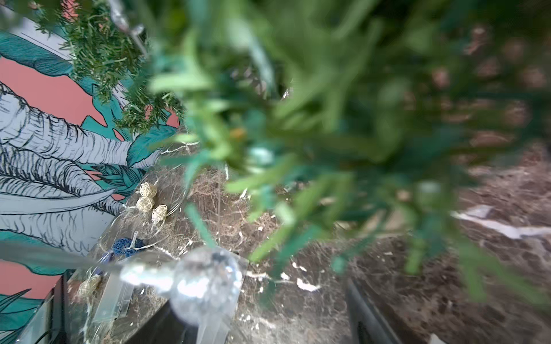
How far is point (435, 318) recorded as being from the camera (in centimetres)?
11.7

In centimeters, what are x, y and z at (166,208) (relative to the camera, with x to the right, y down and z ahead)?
(-19.6, 5.5, 35.7)

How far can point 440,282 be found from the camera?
12.3 cm

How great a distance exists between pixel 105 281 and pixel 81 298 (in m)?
0.074

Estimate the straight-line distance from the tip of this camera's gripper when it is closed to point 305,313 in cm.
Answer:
8.4

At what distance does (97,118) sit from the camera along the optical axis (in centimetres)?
50.3

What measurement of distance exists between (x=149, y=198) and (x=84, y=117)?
0.299 m

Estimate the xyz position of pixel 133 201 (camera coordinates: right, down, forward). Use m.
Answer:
(-0.348, 0.059, 0.482)

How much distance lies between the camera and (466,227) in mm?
130

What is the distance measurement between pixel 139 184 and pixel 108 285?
283 mm

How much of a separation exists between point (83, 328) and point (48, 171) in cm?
35.0

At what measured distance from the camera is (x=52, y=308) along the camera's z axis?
0.422 meters

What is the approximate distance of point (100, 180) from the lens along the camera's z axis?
522mm

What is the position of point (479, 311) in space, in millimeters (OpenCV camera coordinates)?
(118, 71, 109)

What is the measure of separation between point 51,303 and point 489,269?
0.746 m

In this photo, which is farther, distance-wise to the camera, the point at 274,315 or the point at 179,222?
the point at 179,222

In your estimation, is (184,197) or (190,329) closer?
(190,329)

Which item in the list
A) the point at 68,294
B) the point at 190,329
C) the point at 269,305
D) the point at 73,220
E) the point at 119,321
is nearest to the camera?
the point at 190,329

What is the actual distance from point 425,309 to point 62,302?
64.5 centimetres

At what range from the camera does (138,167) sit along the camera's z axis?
0.584 meters

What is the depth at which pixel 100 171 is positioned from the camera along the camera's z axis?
0.520 meters

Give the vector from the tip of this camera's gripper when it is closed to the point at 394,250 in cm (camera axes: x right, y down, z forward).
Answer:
(9.1, 0.1, 5.0)

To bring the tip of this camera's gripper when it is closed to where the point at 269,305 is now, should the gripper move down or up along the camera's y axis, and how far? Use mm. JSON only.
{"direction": "down", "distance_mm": 59}

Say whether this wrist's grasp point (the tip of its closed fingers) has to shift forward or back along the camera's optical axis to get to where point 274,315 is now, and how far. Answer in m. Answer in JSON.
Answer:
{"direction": "forward", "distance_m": 0.073}

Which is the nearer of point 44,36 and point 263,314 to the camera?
point 263,314

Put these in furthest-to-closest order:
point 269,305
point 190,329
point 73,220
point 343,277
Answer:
point 73,220 → point 269,305 → point 343,277 → point 190,329

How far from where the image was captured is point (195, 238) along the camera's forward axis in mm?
278
